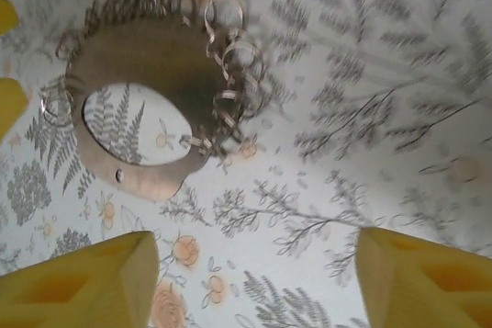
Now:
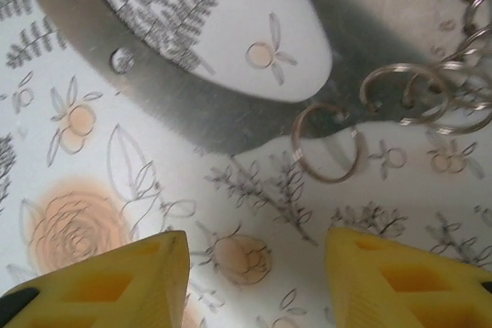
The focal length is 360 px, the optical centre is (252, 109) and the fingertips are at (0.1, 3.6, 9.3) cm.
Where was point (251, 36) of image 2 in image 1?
[155, 133]
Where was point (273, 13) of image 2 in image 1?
[159, 118]
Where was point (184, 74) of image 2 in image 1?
[138, 166]
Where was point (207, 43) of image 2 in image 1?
[141, 146]
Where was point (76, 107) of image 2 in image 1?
[106, 205]
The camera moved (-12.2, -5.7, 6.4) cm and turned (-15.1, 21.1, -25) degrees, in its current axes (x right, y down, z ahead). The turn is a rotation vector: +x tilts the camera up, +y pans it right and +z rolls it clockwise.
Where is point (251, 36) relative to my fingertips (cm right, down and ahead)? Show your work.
In image 1: (155, 133)
Lens distortion: small
With the camera's turn undone = (155, 133) rotated by (15.1, -21.1, 25) degrees = (8, -54)
Parallax in x = 8 - 251 = -243 px
Pixels from centre = 8 - 252 = -244 px
Depth = (focal length * move right - pixels from centre * move ahead) / parallax = (360 * (-12.2) - (-244) * 6.4) / (-243) = (-4392 - (-1561.6)) / (-243) = -2830.4 / (-243) = 11.6 cm
Right of the camera = (x - centre x) * depth / focal length = (251 - 252) * 11.6 / 360 = 0.0 cm
Down from the camera = (y - centre y) * depth / focal length = (36 - 109) * 11.6 / 360 = -2.4 cm
Offset = (right, down, depth) - fingertips = (0.0, -2.4, 11.6) - (0.1, 3.6, 9.3) = (-0.1, -6.0, 2.3) cm
Between the fingers? no
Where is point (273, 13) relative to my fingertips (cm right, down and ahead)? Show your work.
In image 1: (159, 118)
Lens distortion: small
With the camera's turn undone = (159, 118) rotated by (15.1, -21.1, 25) degrees = (19, -69)
Parallax in x = 19 - 273 = -254 px
Pixels from centre = 19 - 252 = -233 px
Depth = (focal length * move right - pixels from centre * move ahead) / parallax = (360 * (-12.2) - (-233) * 6.4) / (-254) = (-4392 - (-1491.2)) / (-254) = -2900.8 / (-254) = 11.4 cm
Right of the camera = (x - centre x) * depth / focal length = (273 - 252) * 11.4 / 360 = 0.7 cm
Down from the camera = (y - centre y) * depth / focal length = (13 - 109) * 11.4 / 360 = -3.0 cm
Offset = (right, down, depth) - fingertips = (0.7, -3.0, 11.4) - (0.1, 3.6, 9.3) = (0.6, -6.6, 2.1) cm
Between the fingers? no
